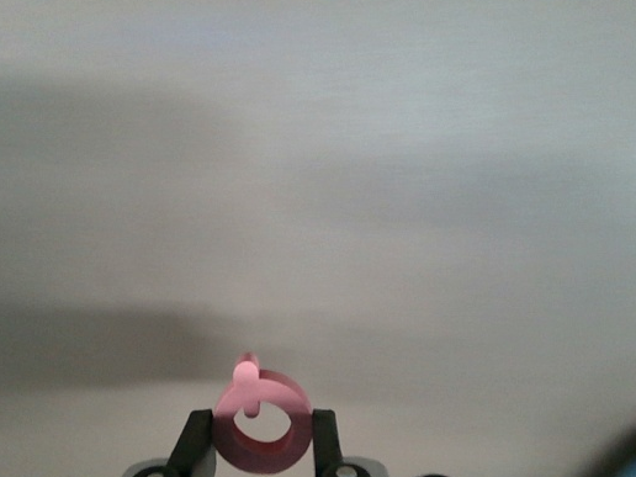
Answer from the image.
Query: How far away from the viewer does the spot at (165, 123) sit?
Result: 0.183 metres.
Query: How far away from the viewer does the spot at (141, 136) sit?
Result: 0.182 metres.
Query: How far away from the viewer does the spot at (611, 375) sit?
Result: 0.267 metres.
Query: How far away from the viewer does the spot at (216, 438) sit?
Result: 0.146 metres.
